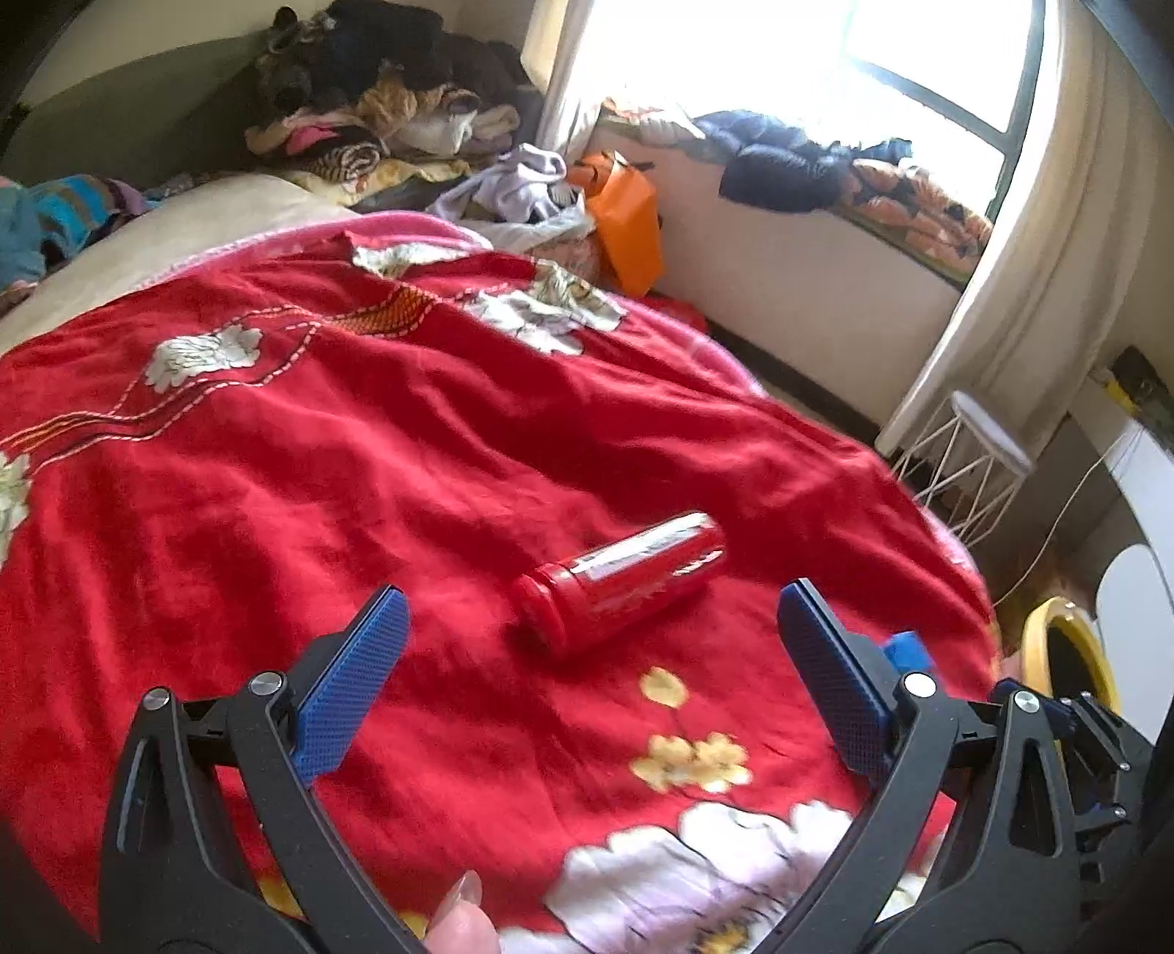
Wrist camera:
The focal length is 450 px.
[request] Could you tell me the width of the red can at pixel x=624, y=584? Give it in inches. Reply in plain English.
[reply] The red can at pixel x=624, y=584: about 1.3 inches.
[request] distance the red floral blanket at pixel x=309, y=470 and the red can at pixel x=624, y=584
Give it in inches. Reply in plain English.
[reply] 5.9 inches or so.
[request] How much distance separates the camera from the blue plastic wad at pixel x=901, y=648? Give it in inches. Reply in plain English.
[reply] It's roughly 6.8 inches from the lens.
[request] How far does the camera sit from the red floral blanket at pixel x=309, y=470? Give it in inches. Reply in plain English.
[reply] 7.2 inches or so.
